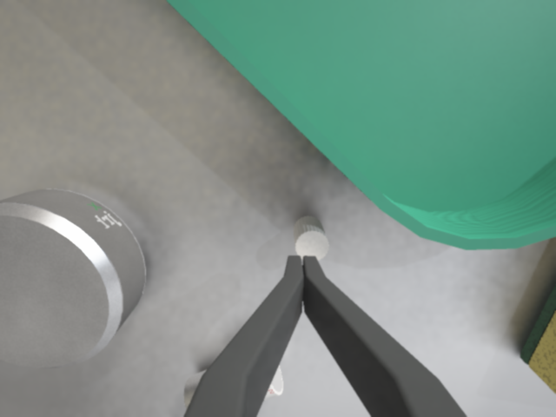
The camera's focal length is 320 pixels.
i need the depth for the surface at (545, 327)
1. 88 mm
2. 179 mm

2.

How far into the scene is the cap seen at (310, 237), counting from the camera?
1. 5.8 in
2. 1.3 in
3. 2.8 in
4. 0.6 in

1.

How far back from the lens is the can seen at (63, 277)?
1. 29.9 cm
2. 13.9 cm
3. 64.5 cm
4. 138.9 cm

2.

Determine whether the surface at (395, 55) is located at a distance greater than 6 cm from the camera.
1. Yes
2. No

1.

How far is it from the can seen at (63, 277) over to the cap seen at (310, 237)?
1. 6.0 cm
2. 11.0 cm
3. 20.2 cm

2.

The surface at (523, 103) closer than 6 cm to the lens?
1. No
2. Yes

1.

